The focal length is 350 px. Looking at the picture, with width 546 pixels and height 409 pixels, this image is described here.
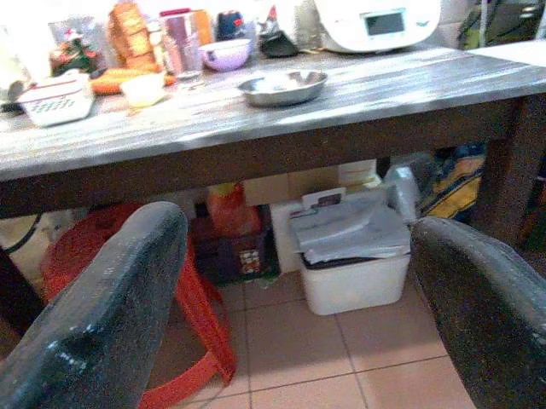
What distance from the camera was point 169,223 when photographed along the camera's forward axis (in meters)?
0.087

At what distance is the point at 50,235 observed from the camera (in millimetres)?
1091

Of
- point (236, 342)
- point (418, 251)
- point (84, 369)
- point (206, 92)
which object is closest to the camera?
point (84, 369)

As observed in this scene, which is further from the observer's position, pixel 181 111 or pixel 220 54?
pixel 220 54

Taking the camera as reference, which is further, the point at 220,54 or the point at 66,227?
the point at 66,227

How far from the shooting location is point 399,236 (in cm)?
95.8

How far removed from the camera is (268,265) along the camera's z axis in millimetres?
1247

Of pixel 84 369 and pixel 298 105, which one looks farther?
pixel 298 105

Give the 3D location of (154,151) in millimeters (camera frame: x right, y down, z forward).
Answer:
(-170, -75, 487)

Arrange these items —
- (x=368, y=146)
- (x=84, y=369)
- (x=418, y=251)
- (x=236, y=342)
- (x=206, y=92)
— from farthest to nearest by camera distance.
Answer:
(x=236, y=342), (x=206, y=92), (x=368, y=146), (x=418, y=251), (x=84, y=369)

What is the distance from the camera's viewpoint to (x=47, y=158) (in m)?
0.490

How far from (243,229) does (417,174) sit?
61.5 centimetres

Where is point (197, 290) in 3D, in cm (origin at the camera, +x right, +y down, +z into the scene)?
(-17.8, 19.7, 78.9)

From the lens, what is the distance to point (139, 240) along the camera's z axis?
0.074 meters

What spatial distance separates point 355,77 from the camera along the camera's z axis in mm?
672

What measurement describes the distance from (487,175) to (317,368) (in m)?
0.641

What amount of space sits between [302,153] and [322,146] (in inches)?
1.31

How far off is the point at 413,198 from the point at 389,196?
0.073 meters

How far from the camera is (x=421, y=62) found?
0.718 m

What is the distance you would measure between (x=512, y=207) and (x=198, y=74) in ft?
2.289

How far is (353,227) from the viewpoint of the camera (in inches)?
38.91

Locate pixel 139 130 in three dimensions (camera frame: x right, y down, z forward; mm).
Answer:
(-218, -118, 552)

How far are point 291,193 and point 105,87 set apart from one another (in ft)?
1.931
